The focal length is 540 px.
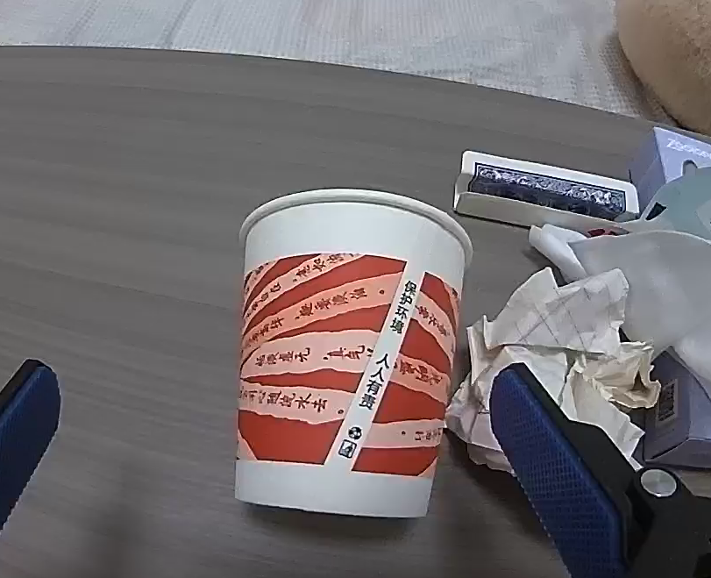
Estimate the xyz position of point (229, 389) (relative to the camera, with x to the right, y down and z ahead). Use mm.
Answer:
(-43, 36, 182)

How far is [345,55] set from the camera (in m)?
0.42

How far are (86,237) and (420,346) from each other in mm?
152

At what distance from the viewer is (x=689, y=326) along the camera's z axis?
14.8cm

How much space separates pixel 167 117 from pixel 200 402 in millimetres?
146

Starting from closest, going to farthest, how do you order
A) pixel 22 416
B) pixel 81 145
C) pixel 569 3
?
pixel 22 416
pixel 81 145
pixel 569 3

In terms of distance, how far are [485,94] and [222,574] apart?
25.2 centimetres

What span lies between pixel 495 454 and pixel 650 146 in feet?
0.55

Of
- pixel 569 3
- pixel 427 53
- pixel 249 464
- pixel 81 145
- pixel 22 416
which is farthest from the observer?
pixel 569 3

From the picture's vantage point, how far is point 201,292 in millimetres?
200

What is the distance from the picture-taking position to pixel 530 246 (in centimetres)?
22.3

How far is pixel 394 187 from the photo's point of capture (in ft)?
0.76

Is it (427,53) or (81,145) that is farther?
(427,53)

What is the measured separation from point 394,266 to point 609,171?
0.17 m

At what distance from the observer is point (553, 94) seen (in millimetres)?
423

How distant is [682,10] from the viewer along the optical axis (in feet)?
1.02

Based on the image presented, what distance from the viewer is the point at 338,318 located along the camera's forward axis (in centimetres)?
13.1

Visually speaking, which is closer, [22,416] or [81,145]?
[22,416]

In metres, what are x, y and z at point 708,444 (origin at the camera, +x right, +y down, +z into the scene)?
(0.125, 0.058, 0.154)

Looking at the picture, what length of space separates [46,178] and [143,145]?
0.05 m

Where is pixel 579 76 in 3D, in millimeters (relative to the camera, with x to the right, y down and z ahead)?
(216, -187, 442)

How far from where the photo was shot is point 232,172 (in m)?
0.23

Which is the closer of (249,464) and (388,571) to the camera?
(249,464)
